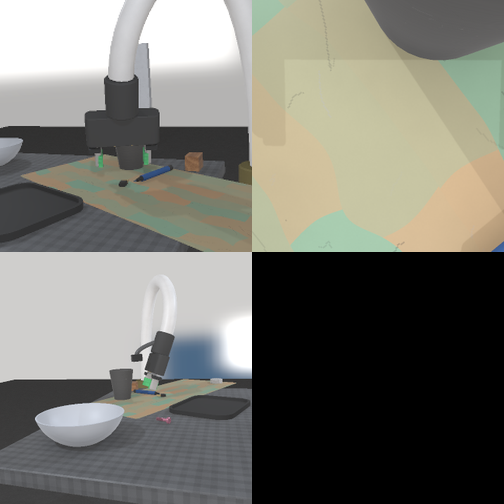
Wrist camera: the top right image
1. The point at (335, 191) is how far from the point at (487, 88)? Measure in inches. No need to be exact.
3 inches
2. The point at (303, 241) is how far from the point at (326, 123)? Measure in inches. No need to be exact.
2 inches
3. The point at (362, 236) is how far from the point at (308, 144)? Measure in inches. No need to be exact.
2 inches
